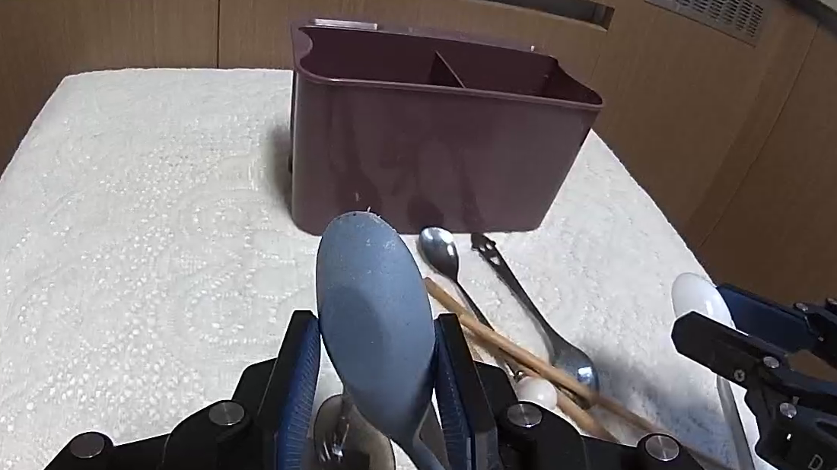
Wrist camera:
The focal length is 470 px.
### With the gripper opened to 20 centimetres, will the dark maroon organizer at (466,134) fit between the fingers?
Yep

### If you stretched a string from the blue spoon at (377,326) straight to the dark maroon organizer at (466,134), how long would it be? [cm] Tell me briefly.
I'd say 16 centimetres.

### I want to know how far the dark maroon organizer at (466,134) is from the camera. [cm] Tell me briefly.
Its depth is about 25 centimetres.

